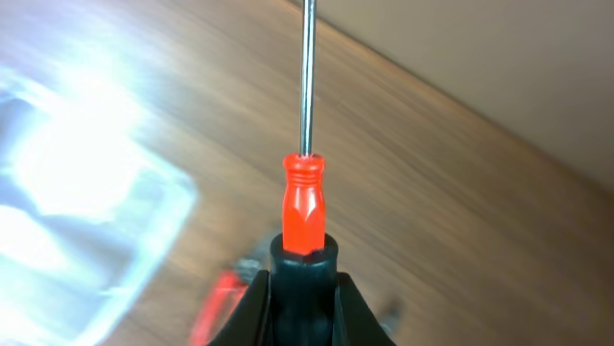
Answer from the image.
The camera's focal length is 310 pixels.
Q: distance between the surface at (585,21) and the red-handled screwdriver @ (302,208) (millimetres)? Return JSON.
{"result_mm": 343}
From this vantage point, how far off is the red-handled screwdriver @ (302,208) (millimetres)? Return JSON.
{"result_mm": 75}
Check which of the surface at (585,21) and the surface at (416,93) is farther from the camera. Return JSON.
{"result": "surface at (416,93)"}
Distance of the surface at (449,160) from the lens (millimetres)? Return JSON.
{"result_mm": 444}
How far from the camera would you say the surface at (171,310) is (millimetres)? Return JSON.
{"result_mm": 373}
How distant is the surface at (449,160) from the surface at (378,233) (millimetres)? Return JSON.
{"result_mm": 148}
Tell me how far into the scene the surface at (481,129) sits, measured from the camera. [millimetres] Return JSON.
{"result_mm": 458}
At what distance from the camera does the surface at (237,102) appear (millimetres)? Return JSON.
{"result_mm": 419}
